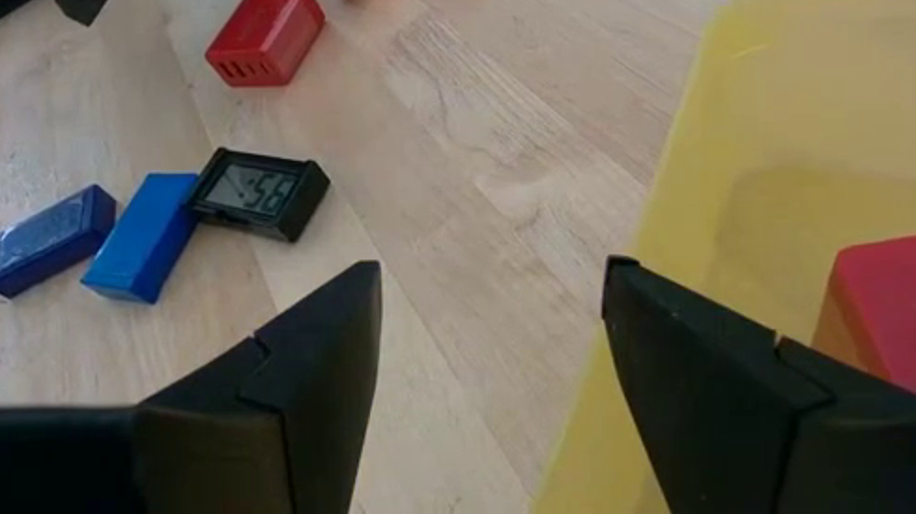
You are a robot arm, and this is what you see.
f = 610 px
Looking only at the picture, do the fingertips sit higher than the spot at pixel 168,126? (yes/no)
No.
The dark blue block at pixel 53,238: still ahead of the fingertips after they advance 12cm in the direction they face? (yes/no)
yes
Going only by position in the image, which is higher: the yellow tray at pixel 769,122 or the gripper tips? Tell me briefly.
The yellow tray at pixel 769,122 is higher in the image.
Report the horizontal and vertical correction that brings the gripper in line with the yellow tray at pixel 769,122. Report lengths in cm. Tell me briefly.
9.8cm to the right and 0.6cm up, then it's aligned.
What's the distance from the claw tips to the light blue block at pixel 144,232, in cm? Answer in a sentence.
It's 21.6cm.
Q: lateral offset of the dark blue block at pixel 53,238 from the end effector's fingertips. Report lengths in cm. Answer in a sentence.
That's 19.7cm to the left.
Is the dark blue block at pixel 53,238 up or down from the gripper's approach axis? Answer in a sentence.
For pointing at the dark blue block at pixel 53,238, the required vertical shift in the end effector's frame is down.
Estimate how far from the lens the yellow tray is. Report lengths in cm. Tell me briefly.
Roughly 19.3cm.
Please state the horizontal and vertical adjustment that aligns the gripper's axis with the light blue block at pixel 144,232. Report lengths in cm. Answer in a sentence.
The alignment correction needed for the light blue block at pixel 144,232 in the end effector's frame is 14.1cm to the left and 6.1cm down.
